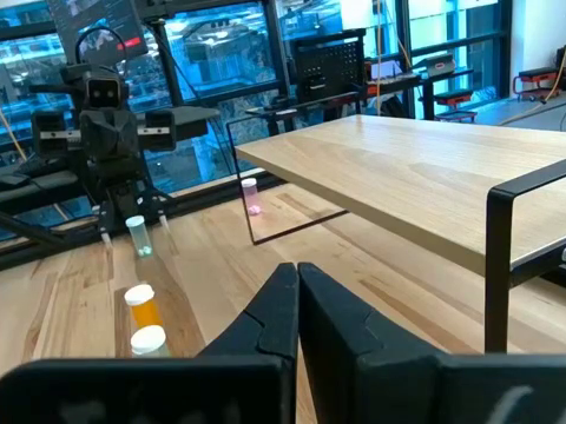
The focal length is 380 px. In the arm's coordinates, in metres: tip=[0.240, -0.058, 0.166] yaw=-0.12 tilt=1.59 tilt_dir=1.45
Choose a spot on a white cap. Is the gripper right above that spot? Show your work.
White cap: pixel (147, 339)
Spot straight below the gripper: below the picture
Offset right in the picture ≈ -0.126 m
Offset up in the picture ≈ 0.152 m
Picture right, in the arm's axes = (cos(yaw), sin(yaw)) = (cos(-0.12), sin(-0.12)) = (0.993, -0.120)
Picture up, in the arm's axes = (-sin(yaw), cos(yaw)) = (0.120, 0.993)
Move = offset right × picture right + offset up × picture up = -0.126 × (0.993, -0.120) + 0.152 × (0.120, 0.993) = (-0.107, 0.166) m
Goal = tip + move = (0.240, -0.058) + (-0.107, 0.166) = (0.133, 0.108) m
Distance to move = √((-0.107)² + 0.166²) = 0.197 m
Lined up (within 0.02 m)? 0.197 ≥ 0.02, so no
